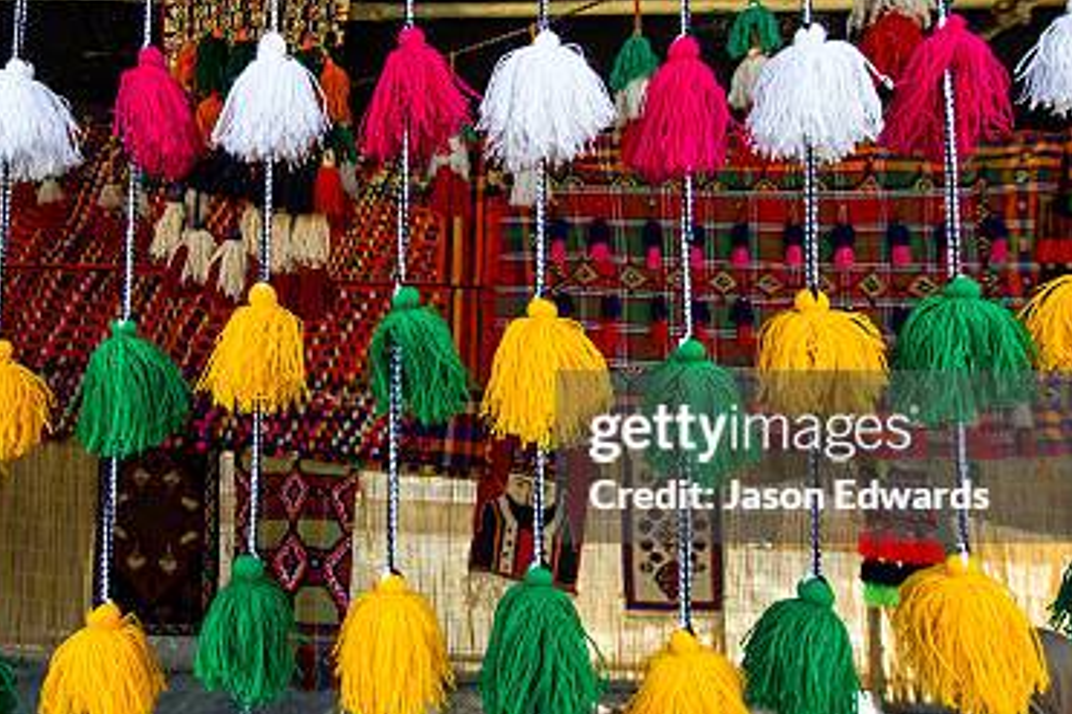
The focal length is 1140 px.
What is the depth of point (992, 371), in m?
0.665
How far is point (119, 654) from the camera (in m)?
0.718
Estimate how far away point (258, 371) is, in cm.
72.0
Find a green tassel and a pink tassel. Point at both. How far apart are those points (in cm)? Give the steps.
Green tassel: pixel (538, 669), depth ≈ 68.1 cm
Pink tassel: pixel (966, 93), depth ≈ 70.2 cm
Gap in the image plane ≈ 43.8 cm
Depth gap = 70.2 − 68.1 = 2.1 cm
Distance = √(gap in the image plane² + depth gap²) = √(43.8² + 2.1²) = 43.9 cm
